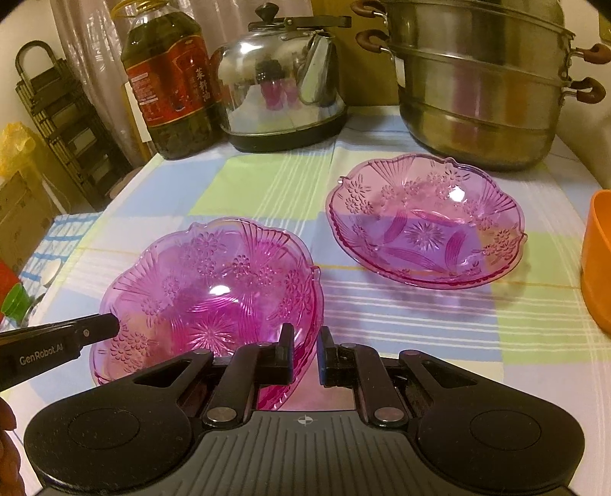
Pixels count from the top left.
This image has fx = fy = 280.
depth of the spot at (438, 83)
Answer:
26.4 cm
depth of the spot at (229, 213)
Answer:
34.1 cm
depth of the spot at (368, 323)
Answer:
21.2 cm
